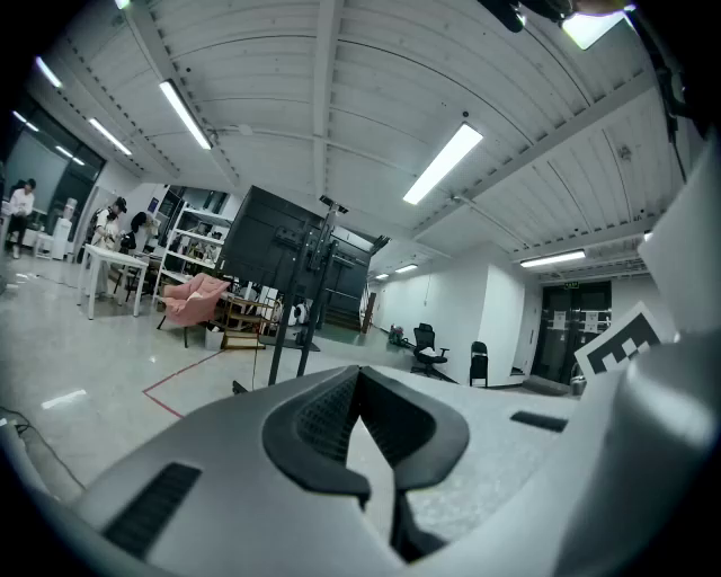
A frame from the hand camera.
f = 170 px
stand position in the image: [316, 305]
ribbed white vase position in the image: ribbed white vase not found
